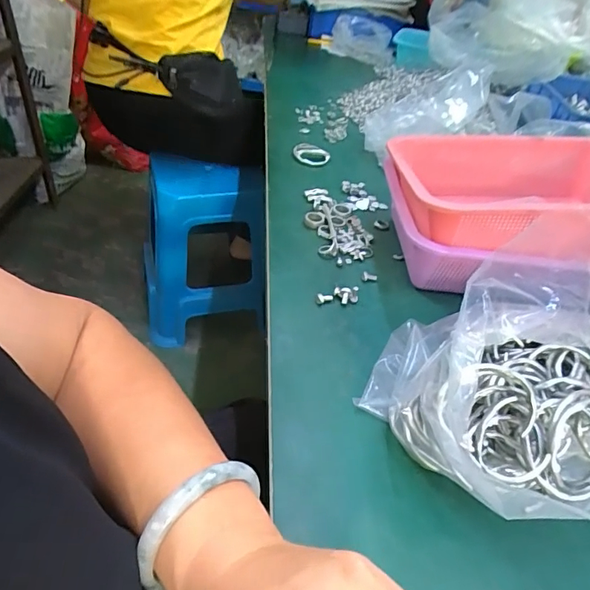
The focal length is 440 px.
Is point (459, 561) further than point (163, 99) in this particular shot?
No

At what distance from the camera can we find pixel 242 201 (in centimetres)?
110.6

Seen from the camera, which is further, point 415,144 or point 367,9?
point 367,9

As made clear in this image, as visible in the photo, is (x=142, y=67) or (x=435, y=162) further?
(x=142, y=67)

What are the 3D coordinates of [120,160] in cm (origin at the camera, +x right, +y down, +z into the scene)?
(-77.9, -59.7, 195.1)

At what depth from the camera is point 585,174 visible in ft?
1.984

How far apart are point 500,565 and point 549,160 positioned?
1.682ft

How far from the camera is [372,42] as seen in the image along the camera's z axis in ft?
4.258

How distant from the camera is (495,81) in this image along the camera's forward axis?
103.1 cm

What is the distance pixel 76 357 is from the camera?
25.9 centimetres

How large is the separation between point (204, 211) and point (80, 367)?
0.897m

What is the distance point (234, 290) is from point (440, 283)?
828 millimetres

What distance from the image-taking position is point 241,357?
4.377 ft

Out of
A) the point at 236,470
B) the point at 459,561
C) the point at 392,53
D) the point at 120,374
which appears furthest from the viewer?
the point at 392,53

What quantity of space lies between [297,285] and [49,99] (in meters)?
1.408

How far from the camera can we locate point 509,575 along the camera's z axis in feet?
0.969

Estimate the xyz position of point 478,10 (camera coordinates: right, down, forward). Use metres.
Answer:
(0.497, -0.771, 1.190)

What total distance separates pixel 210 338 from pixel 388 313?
3.026ft

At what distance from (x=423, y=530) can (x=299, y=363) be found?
16.3cm

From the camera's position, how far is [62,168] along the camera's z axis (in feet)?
5.516

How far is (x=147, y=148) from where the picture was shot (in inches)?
45.21

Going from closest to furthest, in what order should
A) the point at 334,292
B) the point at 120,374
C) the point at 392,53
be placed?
the point at 120,374
the point at 334,292
the point at 392,53

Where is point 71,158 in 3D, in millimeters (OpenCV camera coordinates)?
(-869, -530, 1706)
